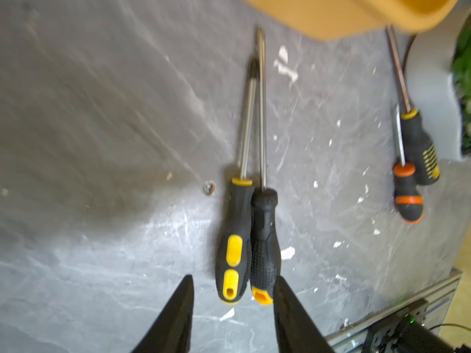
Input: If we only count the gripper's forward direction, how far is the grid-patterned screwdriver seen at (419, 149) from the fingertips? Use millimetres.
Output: 149 mm
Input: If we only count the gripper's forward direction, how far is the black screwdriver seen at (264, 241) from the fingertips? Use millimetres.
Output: 48 mm
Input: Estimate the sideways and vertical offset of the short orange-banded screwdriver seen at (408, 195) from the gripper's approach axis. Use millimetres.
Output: 219 mm right and 45 mm down
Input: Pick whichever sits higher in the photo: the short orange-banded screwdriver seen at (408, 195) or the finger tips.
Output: The short orange-banded screwdriver seen at (408, 195)
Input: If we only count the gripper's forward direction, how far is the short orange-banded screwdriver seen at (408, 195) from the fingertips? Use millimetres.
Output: 147 mm
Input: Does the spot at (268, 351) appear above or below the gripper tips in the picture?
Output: Below
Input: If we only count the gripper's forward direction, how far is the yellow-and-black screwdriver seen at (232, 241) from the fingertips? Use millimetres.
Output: 40 mm
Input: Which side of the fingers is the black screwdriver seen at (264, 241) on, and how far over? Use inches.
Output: 1.0 in right
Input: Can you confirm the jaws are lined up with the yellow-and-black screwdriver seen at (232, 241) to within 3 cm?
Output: Yes
